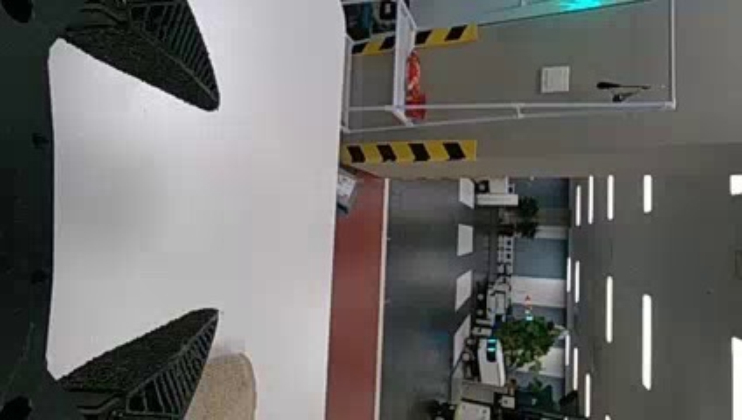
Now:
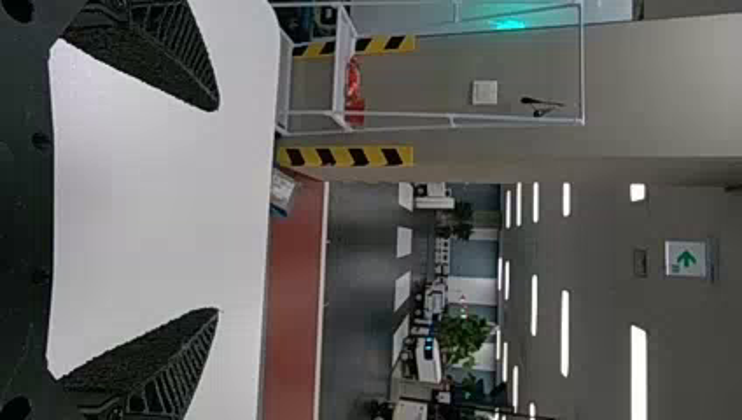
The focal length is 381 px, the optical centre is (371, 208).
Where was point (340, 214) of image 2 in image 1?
[400, 211]
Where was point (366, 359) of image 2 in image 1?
[427, 358]
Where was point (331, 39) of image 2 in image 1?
[391, 34]
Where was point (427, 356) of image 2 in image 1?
[490, 358]
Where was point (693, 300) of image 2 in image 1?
out of view
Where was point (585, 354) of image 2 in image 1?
[672, 366]
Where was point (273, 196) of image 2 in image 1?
[337, 194]
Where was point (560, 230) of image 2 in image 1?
[640, 228]
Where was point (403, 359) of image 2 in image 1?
[464, 360]
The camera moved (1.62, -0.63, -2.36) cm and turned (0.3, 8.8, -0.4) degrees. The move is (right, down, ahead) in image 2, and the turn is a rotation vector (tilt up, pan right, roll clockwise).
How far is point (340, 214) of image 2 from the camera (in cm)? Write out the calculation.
Match in image 1: (400, 211)
Lens distortion: small
Corrected for the turn = (400, 211) rotated by (-0.3, -8.8, 0.4) degrees = (341, 213)
Disparity in x = 341 - 340 = 1 px, too small to triangulate
Estimated depth ≈ 358.6 cm
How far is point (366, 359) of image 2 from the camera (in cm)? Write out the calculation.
Match in image 1: (427, 358)
Lens distortion: small
Corrected for the turn = (427, 358) rotated by (-0.3, -8.8, 0.4) degrees = (367, 359)
Disparity in x = 367 - 366 = 1 px, too small to triangulate
Estimated depth ≈ 469.7 cm
